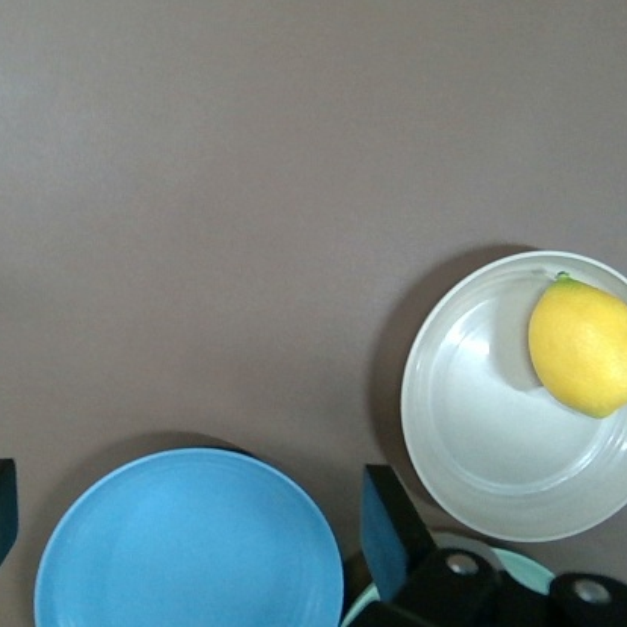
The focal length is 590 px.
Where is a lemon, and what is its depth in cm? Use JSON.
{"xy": [588, 340], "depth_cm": 37.1}
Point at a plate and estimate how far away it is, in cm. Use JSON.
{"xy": [517, 464], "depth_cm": 40.9}
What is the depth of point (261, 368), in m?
0.393
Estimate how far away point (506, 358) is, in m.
0.404
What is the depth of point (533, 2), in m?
0.400
